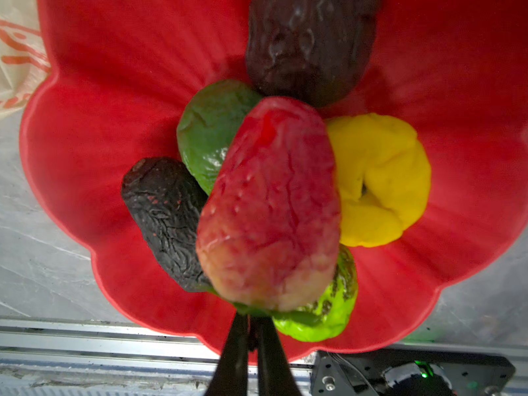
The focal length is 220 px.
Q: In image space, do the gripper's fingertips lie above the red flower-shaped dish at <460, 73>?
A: No.
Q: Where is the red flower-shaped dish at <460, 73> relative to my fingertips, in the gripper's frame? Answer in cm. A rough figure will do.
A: Right 10 cm, up 9 cm, forward 6 cm.
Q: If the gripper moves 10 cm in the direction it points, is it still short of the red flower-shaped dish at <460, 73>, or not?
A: No.
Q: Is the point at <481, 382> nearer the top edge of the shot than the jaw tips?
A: No.
